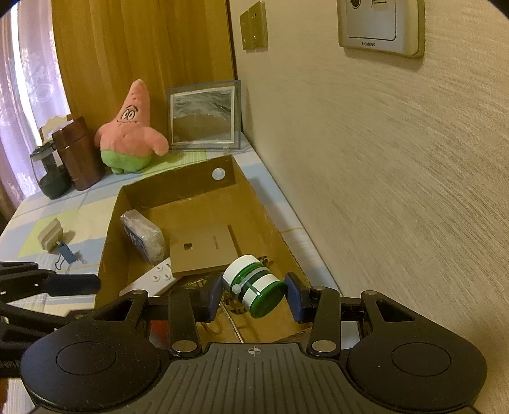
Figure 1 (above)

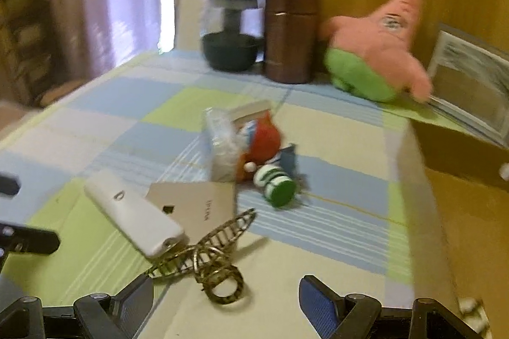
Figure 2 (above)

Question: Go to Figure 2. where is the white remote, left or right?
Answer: left

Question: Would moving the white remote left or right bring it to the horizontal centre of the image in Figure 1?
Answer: right

